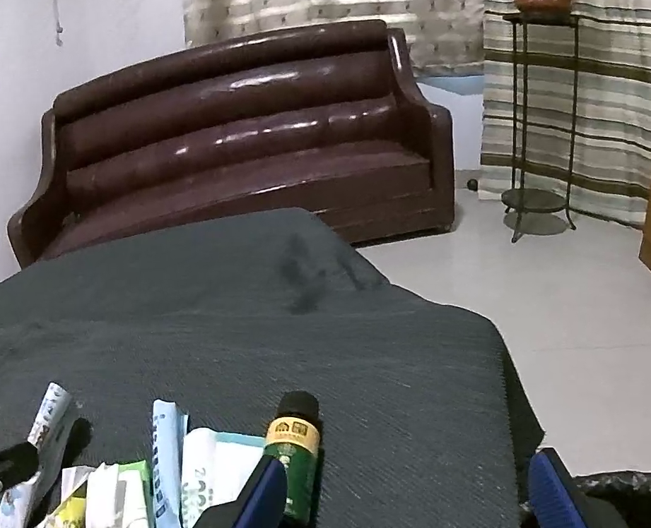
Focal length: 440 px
Of point 418,488 and point 316,94, the shallower in depth is point 418,488.
In this image, the depth of point 312,46 is roughly 194cm.
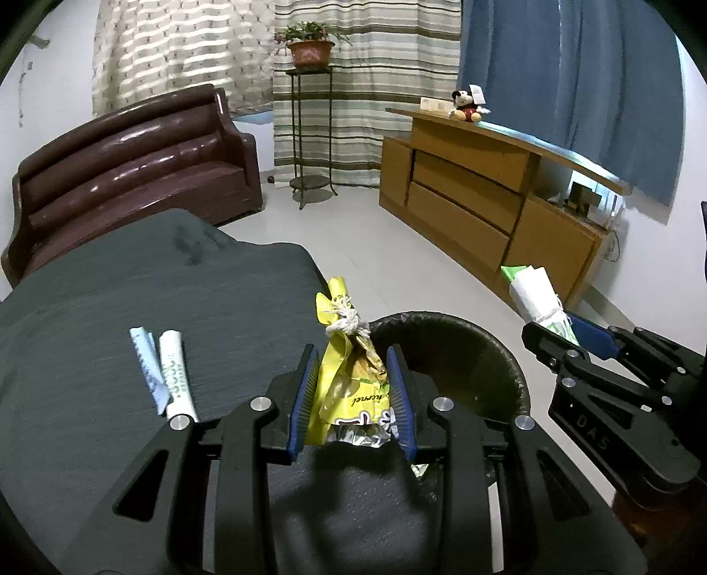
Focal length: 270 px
Of point 135,224 and point 236,196, the shallower in depth is point 135,224.
In this image, the depth of point 270,201 is roughly 184cm.
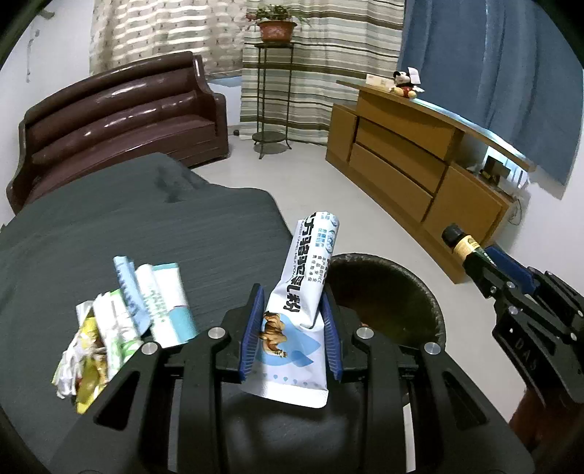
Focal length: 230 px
Of point 445,134 and point 186,165, the shallower in depth is point 445,134.
In this image, the depth of point 261,119 is roughly 179cm.
